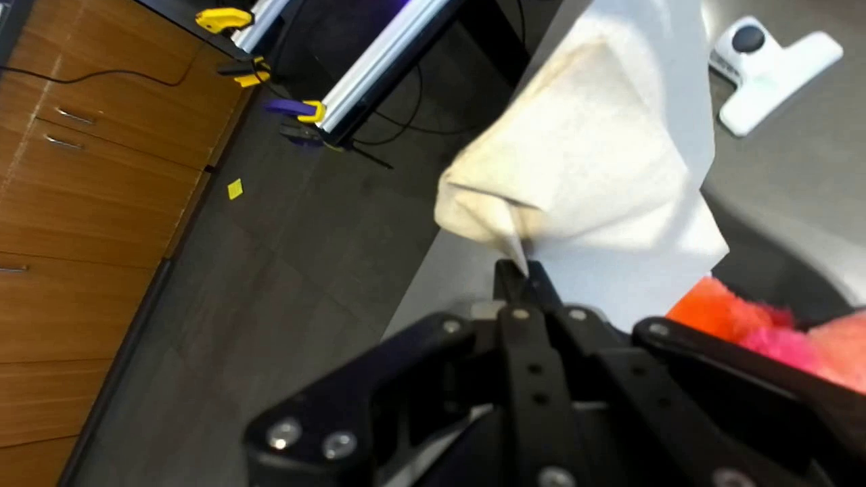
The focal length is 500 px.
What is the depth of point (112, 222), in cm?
202.0
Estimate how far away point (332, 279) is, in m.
1.78
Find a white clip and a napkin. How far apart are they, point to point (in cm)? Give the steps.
White clip: pixel (771, 78), depth ≈ 37.4 cm
Napkin: pixel (576, 143), depth ≈ 14.5 cm
Difference across the image ≈ 23.3 cm
Depth difference = 37.4 - 14.5 = 22.9 cm
Distance = sqrt(difference across the image^2 + depth difference^2) = sqrt(23.3^2 + 22.9^2) = 32.7 cm
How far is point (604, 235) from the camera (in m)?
0.17
